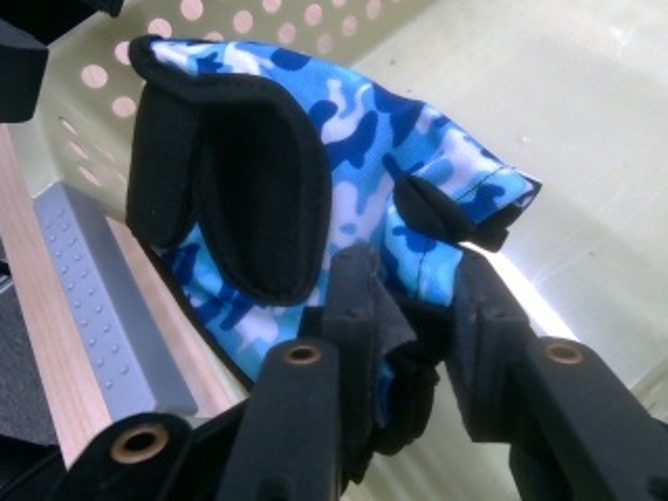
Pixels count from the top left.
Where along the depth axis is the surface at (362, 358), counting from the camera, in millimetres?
71 millimetres

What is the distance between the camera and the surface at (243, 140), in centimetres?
9.1 centimetres

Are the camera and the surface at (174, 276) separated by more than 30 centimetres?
no

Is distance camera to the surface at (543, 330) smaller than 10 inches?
yes

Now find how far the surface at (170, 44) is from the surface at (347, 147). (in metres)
0.042 metres

